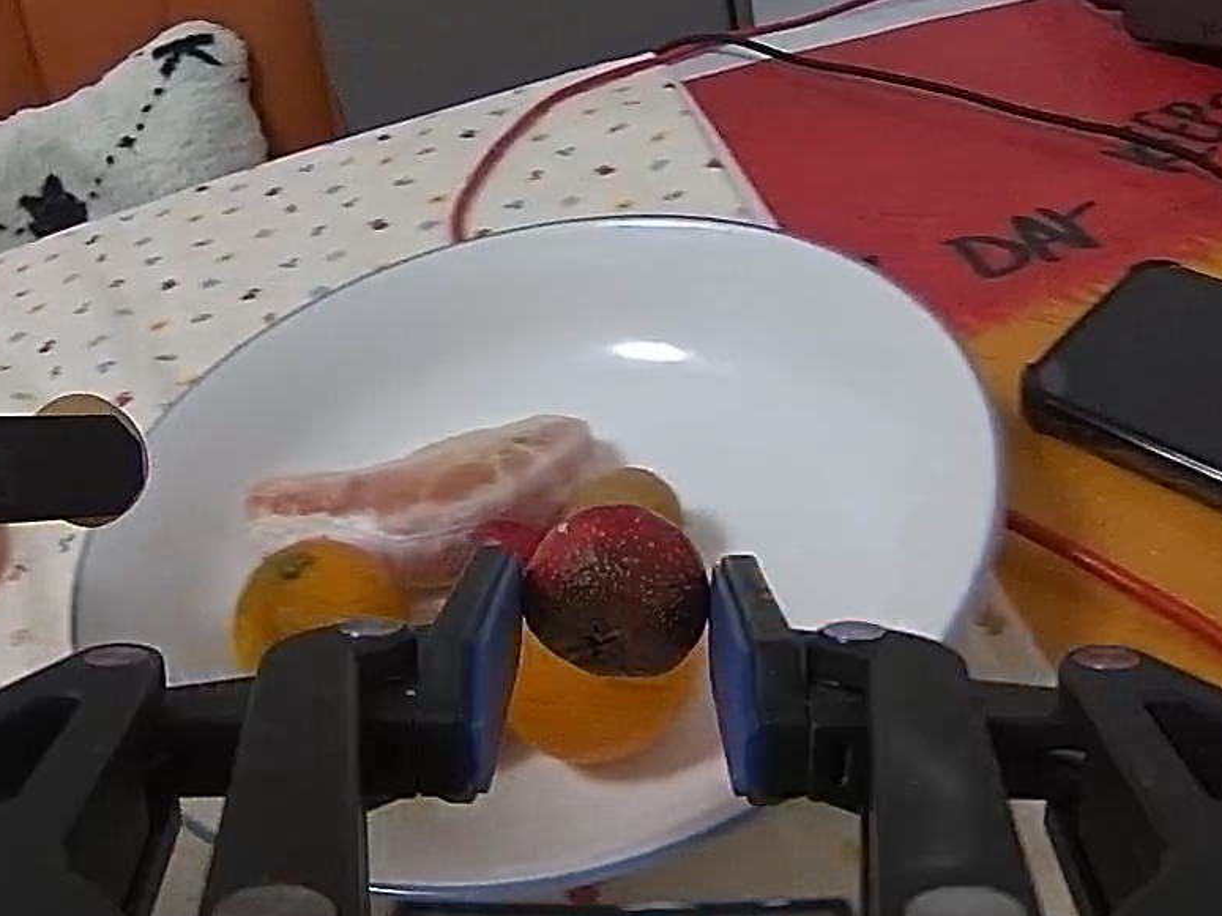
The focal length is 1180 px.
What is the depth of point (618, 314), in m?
0.32
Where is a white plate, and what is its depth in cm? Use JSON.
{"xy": [822, 426], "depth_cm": 27.5}
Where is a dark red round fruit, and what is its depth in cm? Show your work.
Pixel: (611, 576)
Opposite edges: (616, 505), (616, 673)
Span in the image = 673 - 505 = 168 px
Physical span ≈ 2.0 cm
Distance from the camera = focal length * physical span / span in the image = 1180 * 2.0 / 168 = 14.0 cm
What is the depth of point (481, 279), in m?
0.33
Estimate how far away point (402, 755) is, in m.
0.09
